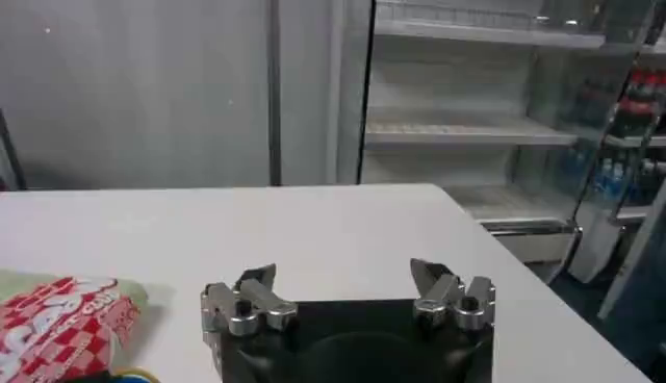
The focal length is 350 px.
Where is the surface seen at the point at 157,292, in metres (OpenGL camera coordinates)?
(-0.191, -0.101, -0.364)

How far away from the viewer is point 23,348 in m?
0.249

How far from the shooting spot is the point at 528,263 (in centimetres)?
142.7

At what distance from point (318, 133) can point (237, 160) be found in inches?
18.12

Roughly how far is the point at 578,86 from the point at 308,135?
124.2cm

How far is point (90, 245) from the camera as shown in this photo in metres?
0.433

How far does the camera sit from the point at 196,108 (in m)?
1.713

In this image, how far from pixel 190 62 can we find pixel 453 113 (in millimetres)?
1261

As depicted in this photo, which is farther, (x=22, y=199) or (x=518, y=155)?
(x=518, y=155)

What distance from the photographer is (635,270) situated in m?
1.226

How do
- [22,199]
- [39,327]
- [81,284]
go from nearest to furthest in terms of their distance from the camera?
[39,327], [81,284], [22,199]

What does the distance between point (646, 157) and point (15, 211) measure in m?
2.048

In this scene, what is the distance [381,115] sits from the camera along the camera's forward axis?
148.4 cm

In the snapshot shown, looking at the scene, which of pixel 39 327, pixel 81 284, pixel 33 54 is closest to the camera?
pixel 39 327

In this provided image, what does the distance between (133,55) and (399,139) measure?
4.210ft

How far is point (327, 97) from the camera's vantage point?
5.890ft

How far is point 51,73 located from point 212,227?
1655mm

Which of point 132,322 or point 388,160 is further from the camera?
point 388,160

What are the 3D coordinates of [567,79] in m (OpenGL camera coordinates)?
(0.988, 0.507, -1.462)

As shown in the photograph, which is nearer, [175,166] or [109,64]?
[109,64]

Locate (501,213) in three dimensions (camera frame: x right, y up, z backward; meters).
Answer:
(0.714, -0.069, -1.497)

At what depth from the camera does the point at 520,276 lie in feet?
1.406

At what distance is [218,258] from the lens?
1.395 feet
